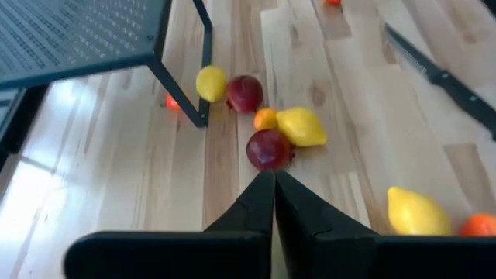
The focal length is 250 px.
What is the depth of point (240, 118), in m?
0.337
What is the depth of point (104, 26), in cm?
25.9
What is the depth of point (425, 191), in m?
0.262
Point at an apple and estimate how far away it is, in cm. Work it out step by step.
Position in the image: (270, 149)
Edges: (246, 149), (293, 149)
Size in the image = 293 - 246 = 47 px
Actual size: about 5.2 cm
Distance = focal length * actual size / size in the image = 250 * 5.2 / 47 = 27.7 cm
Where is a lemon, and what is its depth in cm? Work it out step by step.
Position in the image: (211, 82)
Edges: (207, 101), (214, 66)
Size in the image = sqrt((214 - 207)^2 + (101 - 66)^2) = 36 px
Actual size: about 5.0 cm
Distance = focal length * actual size / size in the image = 250 * 5.0 / 36 = 34.7 cm
